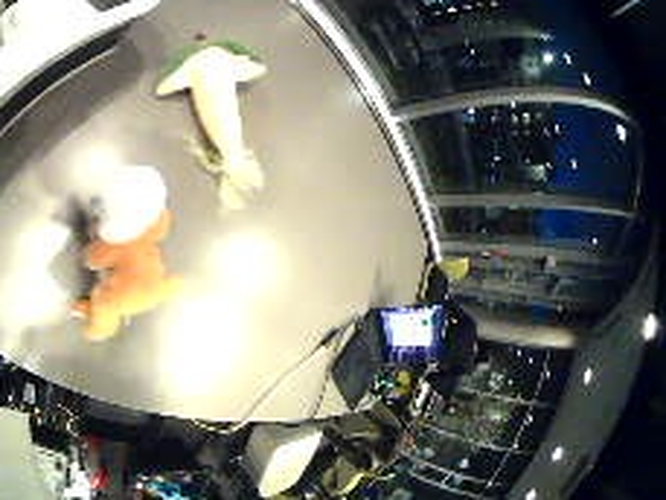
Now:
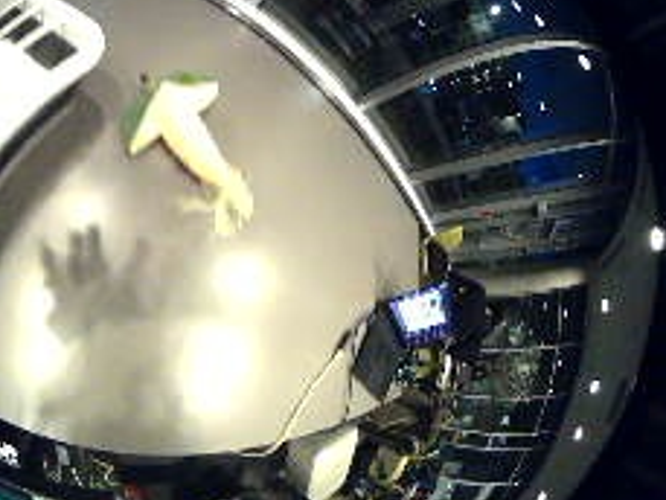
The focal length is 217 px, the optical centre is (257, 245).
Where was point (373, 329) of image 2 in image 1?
[360, 334]
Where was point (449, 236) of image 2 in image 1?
[454, 266]
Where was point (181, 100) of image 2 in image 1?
[223, 67]
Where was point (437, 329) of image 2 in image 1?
[422, 351]
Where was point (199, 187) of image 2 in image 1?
[214, 154]
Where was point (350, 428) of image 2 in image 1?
[314, 429]
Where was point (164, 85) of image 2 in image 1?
[209, 50]
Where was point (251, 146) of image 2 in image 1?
[278, 126]
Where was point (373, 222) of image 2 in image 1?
[383, 230]
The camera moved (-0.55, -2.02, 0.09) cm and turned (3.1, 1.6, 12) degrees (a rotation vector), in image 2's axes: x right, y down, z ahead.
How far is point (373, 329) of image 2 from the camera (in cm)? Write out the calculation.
In image 1: (360, 334)
Lens distortion: too large to triangulate
Depth ≈ 59.9 cm
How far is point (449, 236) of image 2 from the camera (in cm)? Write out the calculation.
In image 1: (454, 266)
Lens distortion: too large to triangulate
Depth ≈ 175.6 cm
